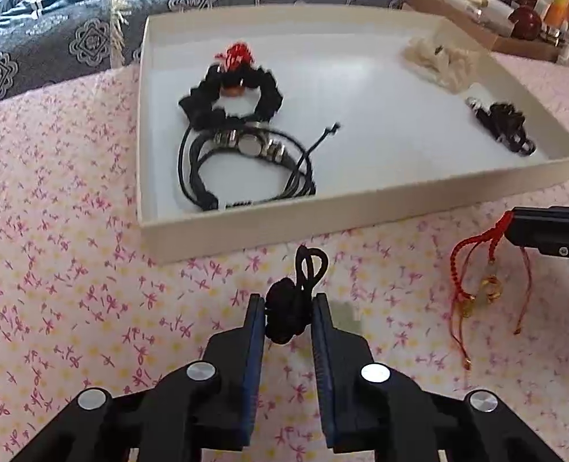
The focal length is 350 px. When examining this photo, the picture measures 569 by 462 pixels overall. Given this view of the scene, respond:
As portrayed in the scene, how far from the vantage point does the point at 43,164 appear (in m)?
0.200

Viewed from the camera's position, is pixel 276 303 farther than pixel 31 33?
No

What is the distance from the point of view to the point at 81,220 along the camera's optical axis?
0.585 feet

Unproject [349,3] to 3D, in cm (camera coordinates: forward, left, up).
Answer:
(57.0, -12.4, 43.1)

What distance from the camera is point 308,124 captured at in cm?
23.5

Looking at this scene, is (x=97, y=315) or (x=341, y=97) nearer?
(x=97, y=315)

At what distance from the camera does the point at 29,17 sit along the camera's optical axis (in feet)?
2.421

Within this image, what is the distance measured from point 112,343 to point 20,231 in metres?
0.097

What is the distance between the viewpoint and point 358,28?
0.324 metres

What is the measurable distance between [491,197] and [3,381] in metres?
0.307

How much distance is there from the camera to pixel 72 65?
1.455 feet

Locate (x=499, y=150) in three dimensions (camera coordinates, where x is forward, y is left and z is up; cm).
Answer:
(24.6, -17.5, 6.4)

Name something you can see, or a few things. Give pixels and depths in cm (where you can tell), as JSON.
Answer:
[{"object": "red string bracelet", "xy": [476, 280]}, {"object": "black knotted cord", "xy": [291, 305]}, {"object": "white tray", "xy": [344, 226], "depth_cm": 18.3}]

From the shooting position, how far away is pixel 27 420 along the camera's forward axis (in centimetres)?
11.4

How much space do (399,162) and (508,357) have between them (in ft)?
0.458

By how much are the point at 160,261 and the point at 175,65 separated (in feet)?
0.614

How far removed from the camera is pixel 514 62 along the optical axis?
1.215 feet

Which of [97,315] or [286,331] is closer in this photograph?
[286,331]
